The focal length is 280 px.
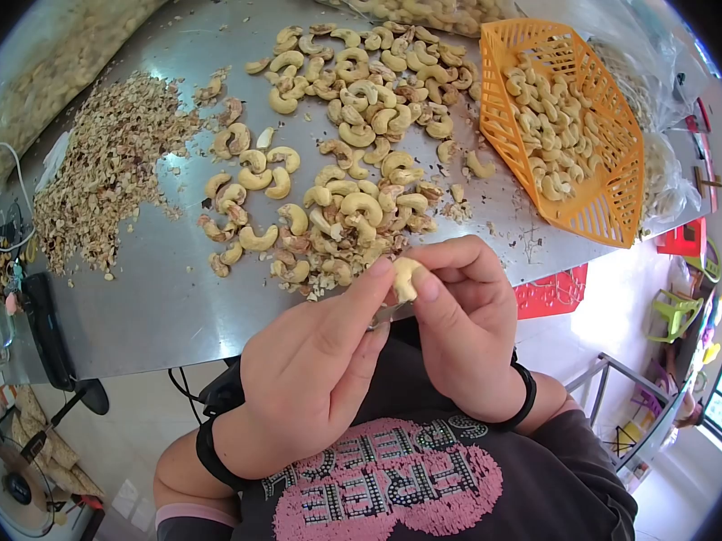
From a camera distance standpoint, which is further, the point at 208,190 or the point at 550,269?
the point at 550,269

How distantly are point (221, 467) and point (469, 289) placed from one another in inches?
8.57

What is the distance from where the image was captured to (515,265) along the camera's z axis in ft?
0.780

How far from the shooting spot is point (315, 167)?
20.3cm

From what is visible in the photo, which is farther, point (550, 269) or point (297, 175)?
point (550, 269)

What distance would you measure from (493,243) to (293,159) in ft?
0.601

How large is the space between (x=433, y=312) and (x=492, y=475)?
141 millimetres

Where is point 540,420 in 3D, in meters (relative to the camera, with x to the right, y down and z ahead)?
(0.174, 0.140, 0.196)

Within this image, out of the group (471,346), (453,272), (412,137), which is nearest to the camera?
(471,346)

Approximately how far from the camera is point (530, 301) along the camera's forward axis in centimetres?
49.1

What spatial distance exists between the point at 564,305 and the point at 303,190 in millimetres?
607

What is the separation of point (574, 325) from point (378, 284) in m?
1.608

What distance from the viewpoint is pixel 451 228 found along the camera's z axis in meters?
0.222

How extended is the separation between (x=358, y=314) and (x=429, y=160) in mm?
159

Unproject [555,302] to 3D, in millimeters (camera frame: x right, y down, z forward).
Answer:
(433, 64, 503)

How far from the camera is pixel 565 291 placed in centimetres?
49.3

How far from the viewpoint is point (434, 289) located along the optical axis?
126 millimetres

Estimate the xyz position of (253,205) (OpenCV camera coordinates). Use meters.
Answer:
(-0.084, -0.052, 0.203)

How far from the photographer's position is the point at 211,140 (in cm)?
18.8

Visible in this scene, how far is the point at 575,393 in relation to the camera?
1.166 meters

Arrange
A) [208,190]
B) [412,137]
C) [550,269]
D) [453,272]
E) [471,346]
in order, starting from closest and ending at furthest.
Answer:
[471,346] → [453,272] → [208,190] → [412,137] → [550,269]

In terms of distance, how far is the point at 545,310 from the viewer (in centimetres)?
50.8
